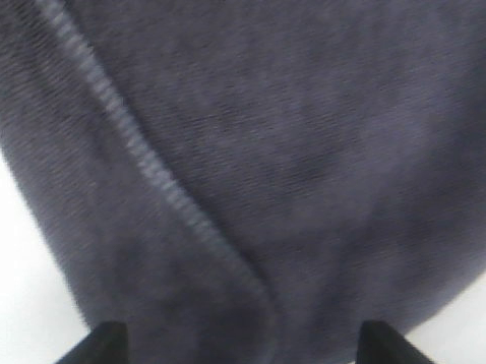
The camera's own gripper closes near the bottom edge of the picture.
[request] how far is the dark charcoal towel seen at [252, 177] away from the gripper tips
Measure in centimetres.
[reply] 6.0 cm.
